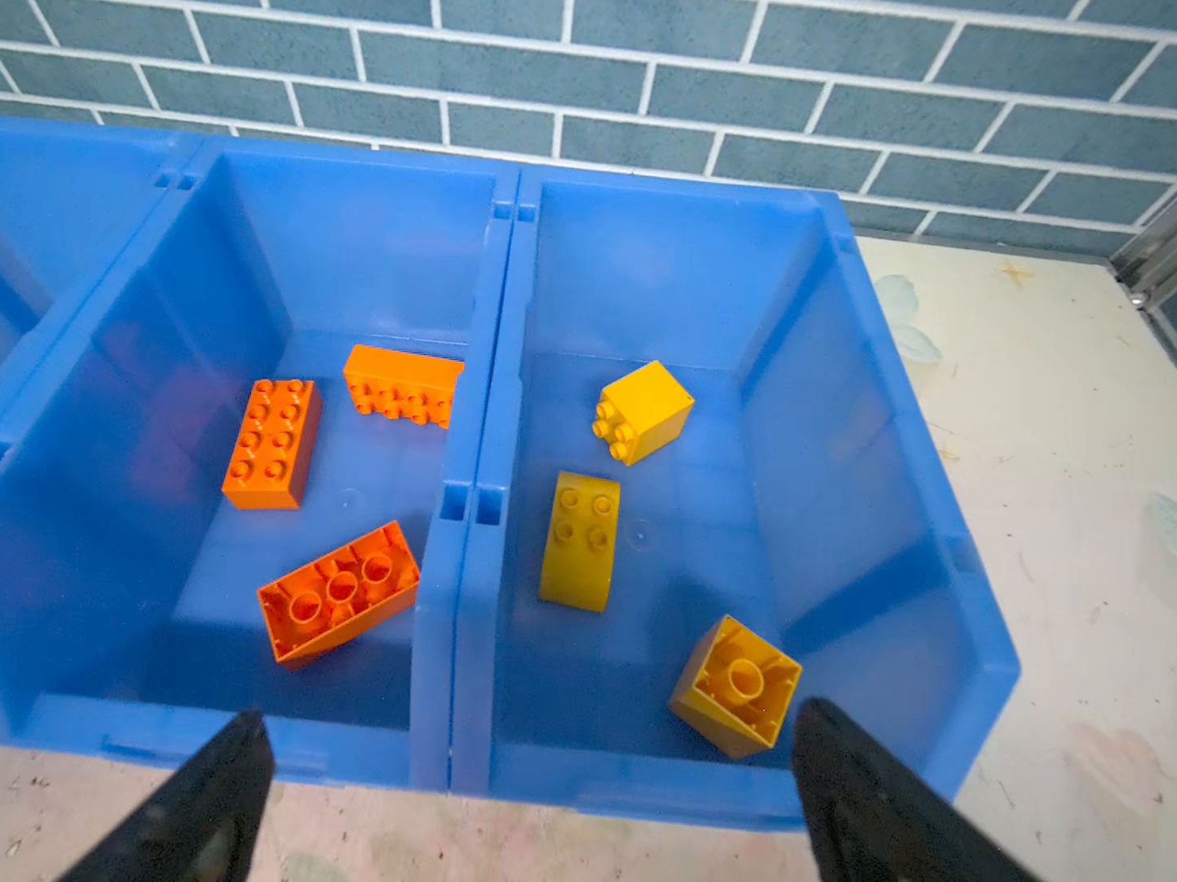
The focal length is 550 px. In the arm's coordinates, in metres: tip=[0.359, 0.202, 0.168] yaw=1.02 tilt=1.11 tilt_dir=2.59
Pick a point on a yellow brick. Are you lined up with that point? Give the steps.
Yellow brick: at (645, 405)
Spot straight below the gripper: (515, 784)
Offset right in the image ≈ 0.067 m
Offset up in the image ≈ 0.161 m
Image right, in the arm's axes = (cos(yaw), sin(yaw)) = (cos(1.02), sin(1.02)) = (0.523, 0.852)
Image up, in the arm's axes = (-sin(yaw), cos(yaw)) = (-0.852, 0.523)
Move = offset right × image right + offset up × image up = 0.067 × (0.523, 0.852) + 0.161 × (-0.852, 0.523) = (-0.102, 0.141) m
New position = tip + move = (0.359, 0.202) + (-0.102, 0.141) = (0.257, 0.343) m
Distance to move = √((-0.102)² + 0.141²) = 0.174 m
Lined up (within 0.02 m)? 0.174 ≥ 0.02, so no
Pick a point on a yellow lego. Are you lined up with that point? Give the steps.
Yellow lego: at (736, 685)
Spot straight below the gripper: (515, 784)
Offset right in the image ≈ 0.087 m
Offset up in the image ≈ 0.035 m
Image right, in the arm's axes = (cos(yaw), sin(yaw)) = (cos(1.02), sin(1.02)) = (0.523, 0.852)
Image up, in the arm's axes = (-sin(yaw), cos(yaw)) = (-0.852, 0.523)
Move = offset right × image right + offset up × image up = 0.087 × (0.523, 0.852) + 0.035 × (-0.852, 0.523) = (0.016, 0.092) m
New position = tip + move = (0.359, 0.202) + (0.016, 0.092) = (0.375, 0.294) m
Distance to move = √(0.016² + 0.092²) = 0.093 m
Lined up (within 0.02 m)? 0.093 ≥ 0.02, so no
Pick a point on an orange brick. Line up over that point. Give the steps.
Orange brick: at (348, 590)
Spot straight below the gripper: (515, 784)
Offset right in the image ≈ -0.076 m
Offset up in the image ≈ 0.072 m
Image right, in the arm's axes = (cos(yaw), sin(yaw)) = (cos(1.02), sin(1.02)) = (0.523, 0.852)
Image up, in the arm's axes = (-sin(yaw), cos(yaw)) = (-0.852, 0.523)
Move = offset right × image right + offset up × image up = -0.076 × (0.523, 0.852) + 0.072 × (-0.852, 0.523) = (-0.101, -0.027) m
New position = tip + move = (0.359, 0.202) + (-0.101, -0.027) = (0.258, 0.175) m
Distance to move = √((-0.101)² + (-0.027)²) = 0.105 m
Lined up already (within 0.02 m)? 0.105 ≥ 0.02, so no
